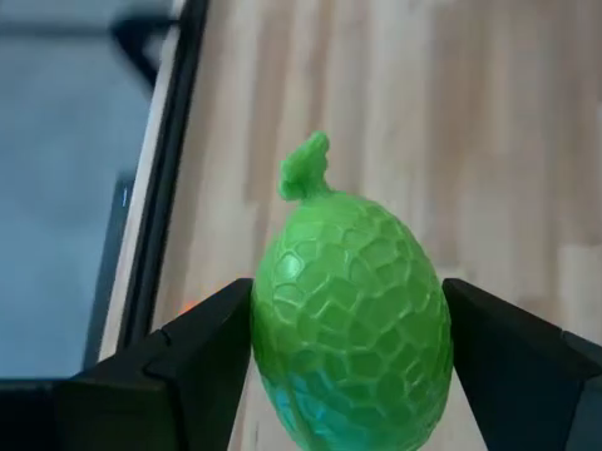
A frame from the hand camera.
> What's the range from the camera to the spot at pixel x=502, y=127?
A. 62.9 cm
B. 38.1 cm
B
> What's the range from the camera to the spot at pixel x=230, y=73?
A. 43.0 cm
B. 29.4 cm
A
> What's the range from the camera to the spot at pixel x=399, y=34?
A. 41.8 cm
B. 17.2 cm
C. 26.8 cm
A
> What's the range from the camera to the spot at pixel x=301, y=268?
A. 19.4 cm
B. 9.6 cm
B
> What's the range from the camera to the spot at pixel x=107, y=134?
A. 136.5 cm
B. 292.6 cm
A
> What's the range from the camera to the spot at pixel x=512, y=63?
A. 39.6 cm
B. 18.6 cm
A
